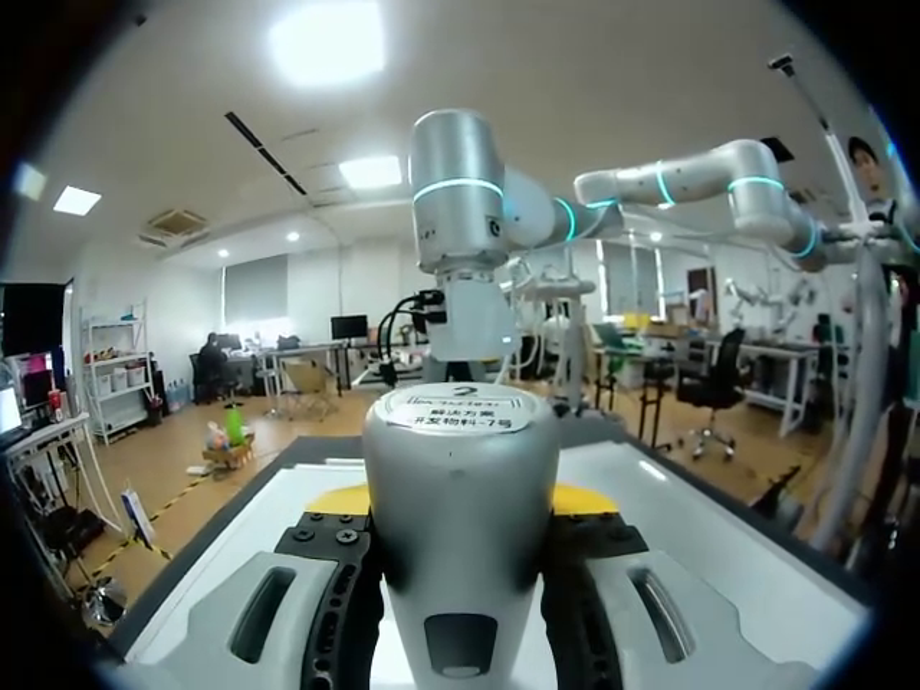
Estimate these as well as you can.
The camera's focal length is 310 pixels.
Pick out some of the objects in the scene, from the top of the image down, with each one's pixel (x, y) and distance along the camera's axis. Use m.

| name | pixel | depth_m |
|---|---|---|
| black monitor | [351, 327] | 4.421 |
| black monitor | [226, 341] | 4.008 |
| beige chair | [309, 380] | 3.087 |
| black office chair | [210, 387] | 3.739 |
| black office chair | [720, 390] | 1.551 |
| green bottle | [233, 416] | 1.918 |

